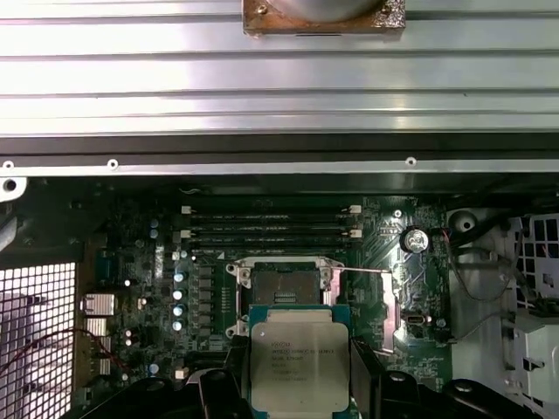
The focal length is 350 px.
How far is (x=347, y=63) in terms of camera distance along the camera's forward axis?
1.095 ft

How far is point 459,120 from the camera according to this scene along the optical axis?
32.5 cm

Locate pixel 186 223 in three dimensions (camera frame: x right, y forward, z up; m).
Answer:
(-0.078, 0.289, -0.009)

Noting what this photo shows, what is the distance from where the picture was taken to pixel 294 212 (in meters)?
0.30

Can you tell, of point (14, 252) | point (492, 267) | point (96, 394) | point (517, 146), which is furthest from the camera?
point (492, 267)

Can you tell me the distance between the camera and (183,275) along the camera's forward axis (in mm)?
298

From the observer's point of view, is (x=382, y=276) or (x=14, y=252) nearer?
(x=14, y=252)

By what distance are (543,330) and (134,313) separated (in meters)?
0.31

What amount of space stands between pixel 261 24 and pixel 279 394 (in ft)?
1.05

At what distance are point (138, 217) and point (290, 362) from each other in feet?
0.71

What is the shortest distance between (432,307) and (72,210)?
11.44 inches

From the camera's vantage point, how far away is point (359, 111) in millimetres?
328

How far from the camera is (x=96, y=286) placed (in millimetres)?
291

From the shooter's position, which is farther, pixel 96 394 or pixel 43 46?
pixel 43 46

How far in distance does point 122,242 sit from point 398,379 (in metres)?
0.27

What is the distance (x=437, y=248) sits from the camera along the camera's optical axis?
303 millimetres

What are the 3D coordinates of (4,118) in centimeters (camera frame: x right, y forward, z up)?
(-26.6, 33.0, 9.2)

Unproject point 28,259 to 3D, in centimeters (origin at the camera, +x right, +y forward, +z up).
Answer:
(-16.1, 21.8, -2.9)

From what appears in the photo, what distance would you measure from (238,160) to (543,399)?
9.32 inches

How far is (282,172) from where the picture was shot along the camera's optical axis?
0.517 feet

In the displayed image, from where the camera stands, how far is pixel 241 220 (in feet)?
1.00

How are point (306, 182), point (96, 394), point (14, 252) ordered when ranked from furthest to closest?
point (96, 394) > point (306, 182) > point (14, 252)

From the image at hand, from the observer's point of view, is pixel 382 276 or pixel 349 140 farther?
pixel 382 276
